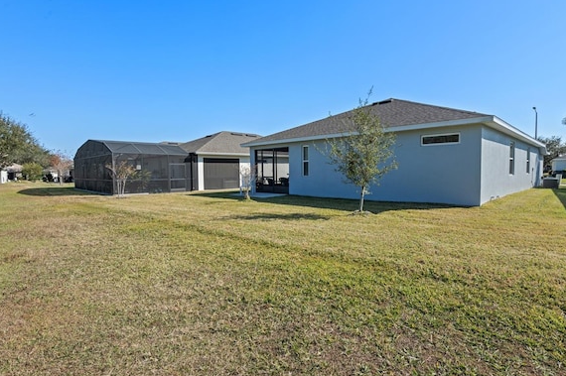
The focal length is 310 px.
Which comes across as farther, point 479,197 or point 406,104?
point 406,104

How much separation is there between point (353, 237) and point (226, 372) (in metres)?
4.14

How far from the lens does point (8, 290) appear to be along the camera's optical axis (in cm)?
411

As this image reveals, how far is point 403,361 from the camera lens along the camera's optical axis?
7.70 feet

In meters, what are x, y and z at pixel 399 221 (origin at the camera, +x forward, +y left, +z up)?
(7.69, -2.92, -0.84)

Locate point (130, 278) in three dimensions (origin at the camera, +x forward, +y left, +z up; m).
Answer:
(4.35, 2.10, -1.24)

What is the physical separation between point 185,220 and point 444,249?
6.31m

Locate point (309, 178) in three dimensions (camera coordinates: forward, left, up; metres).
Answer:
(15.15, -1.30, 0.49)

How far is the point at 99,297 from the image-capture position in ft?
12.3

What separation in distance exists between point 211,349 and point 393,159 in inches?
428

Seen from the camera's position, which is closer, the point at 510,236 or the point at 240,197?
the point at 510,236

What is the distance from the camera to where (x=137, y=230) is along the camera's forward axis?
7.56 metres

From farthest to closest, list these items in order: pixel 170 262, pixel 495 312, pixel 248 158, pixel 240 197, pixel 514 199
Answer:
pixel 248 158 → pixel 240 197 → pixel 514 199 → pixel 170 262 → pixel 495 312

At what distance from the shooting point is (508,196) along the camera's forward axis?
12928 mm

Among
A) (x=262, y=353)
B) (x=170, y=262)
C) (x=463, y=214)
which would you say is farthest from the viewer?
(x=463, y=214)

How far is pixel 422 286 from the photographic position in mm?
3636

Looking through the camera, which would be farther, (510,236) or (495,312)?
(510,236)

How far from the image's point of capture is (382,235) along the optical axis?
613cm

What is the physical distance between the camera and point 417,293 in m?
3.46

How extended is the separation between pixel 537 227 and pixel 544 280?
3903 mm

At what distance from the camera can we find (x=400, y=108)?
1347 cm

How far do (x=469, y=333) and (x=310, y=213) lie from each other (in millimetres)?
6812

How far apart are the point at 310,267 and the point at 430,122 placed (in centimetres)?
841
